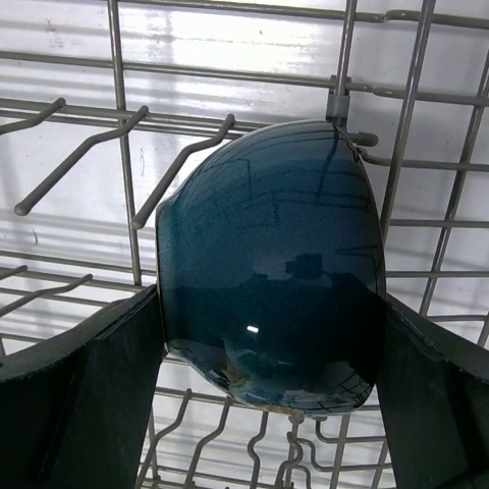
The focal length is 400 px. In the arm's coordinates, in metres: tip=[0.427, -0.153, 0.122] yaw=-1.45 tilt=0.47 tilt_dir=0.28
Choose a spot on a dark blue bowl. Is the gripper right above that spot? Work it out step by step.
Dark blue bowl: pixel (271, 255)
Spot straight below the gripper: (268, 294)
Gap right in the image ≈ 0.003 m
Gap up in the image ≈ 0.026 m
Image right, in the arm's axes = (cos(yaw), sin(yaw)) = (cos(-1.45), sin(-1.45)) = (0.121, -0.993)
Image up, in the arm's axes = (-sin(yaw), cos(yaw)) = (0.993, 0.121)
Move = gap right × image right + gap up × image up = 0.003 × (0.121, -0.993) + 0.026 × (0.993, 0.121) = (0.026, 0.000) m
Target = tip + move = (0.427, -0.153) + (0.026, 0.000) = (0.453, -0.153) m
Length of the move = √(0.026² + 0.000²) = 0.026 m
Lined up (within 0.02 m)? 0.026 ≥ 0.02, so no
